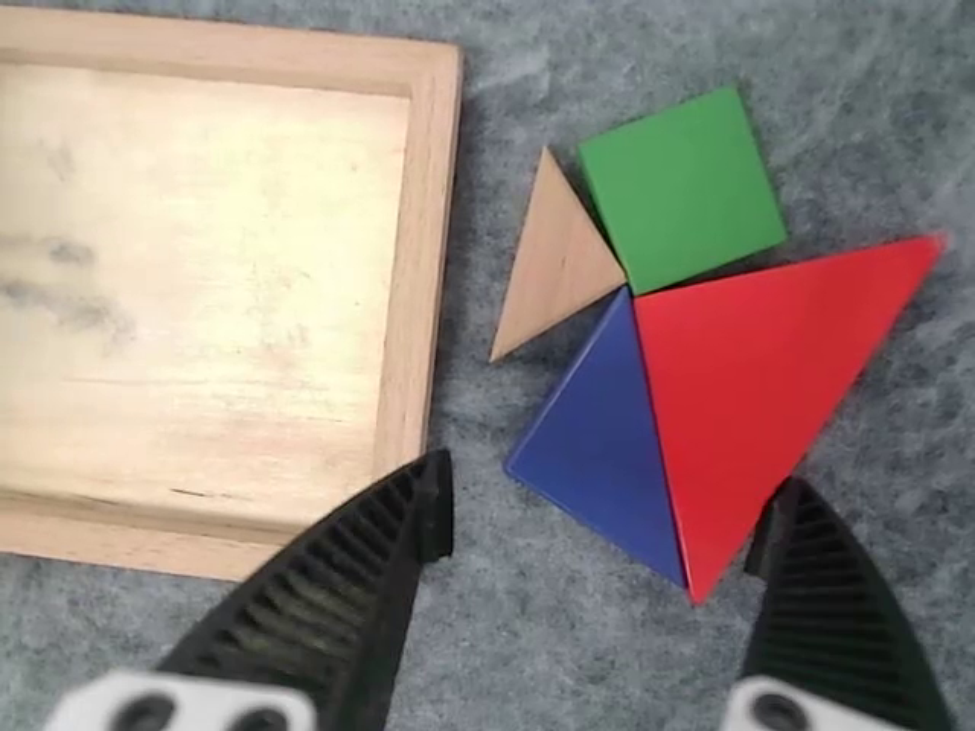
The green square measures 35 mm across.
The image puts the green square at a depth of 148 mm.
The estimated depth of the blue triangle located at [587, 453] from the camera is 149 mm.
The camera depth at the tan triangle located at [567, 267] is 151 mm.
